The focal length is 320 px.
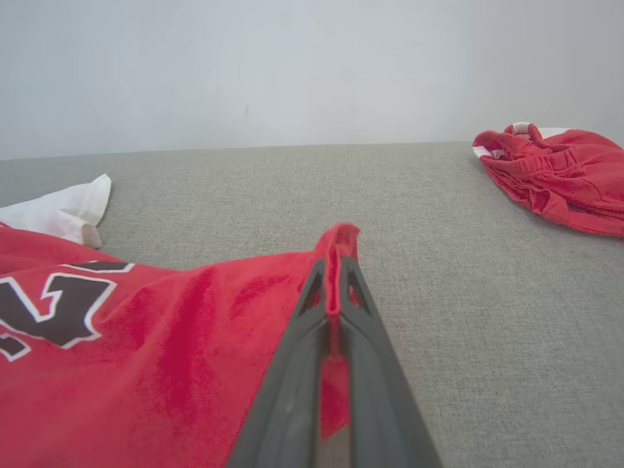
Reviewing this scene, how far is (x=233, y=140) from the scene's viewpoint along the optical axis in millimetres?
600

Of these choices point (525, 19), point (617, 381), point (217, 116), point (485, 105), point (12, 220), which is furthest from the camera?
point (217, 116)

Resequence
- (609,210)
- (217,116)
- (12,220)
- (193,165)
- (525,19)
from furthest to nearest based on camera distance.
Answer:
1. (217,116)
2. (525,19)
3. (193,165)
4. (12,220)
5. (609,210)

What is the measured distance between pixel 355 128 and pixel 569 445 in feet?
1.708

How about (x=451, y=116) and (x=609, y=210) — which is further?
(x=451, y=116)

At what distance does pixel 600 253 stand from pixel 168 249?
336 millimetres

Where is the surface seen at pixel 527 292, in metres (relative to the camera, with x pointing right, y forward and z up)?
(0.145, 0.195, -0.039)

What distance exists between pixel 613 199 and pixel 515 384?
0.198 meters

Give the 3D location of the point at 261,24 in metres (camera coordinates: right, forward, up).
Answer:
(-0.072, 0.492, 0.307)

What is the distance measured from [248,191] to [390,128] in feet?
1.104

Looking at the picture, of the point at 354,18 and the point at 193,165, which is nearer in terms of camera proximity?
the point at 193,165

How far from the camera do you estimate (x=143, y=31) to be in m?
0.515

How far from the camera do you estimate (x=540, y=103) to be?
495mm

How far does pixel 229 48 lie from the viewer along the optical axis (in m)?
0.515

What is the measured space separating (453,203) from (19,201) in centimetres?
42.4

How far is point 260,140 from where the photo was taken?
0.592 meters

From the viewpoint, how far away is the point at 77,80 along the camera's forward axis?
569 mm

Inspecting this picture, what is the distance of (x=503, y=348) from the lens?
167 mm

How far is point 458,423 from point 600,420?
0.073m

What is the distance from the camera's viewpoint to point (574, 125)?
19.87 inches

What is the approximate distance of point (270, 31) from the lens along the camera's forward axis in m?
0.495

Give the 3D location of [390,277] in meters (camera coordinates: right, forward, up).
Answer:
(0.055, 0.216, -0.030)

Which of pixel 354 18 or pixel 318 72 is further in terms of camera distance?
pixel 318 72
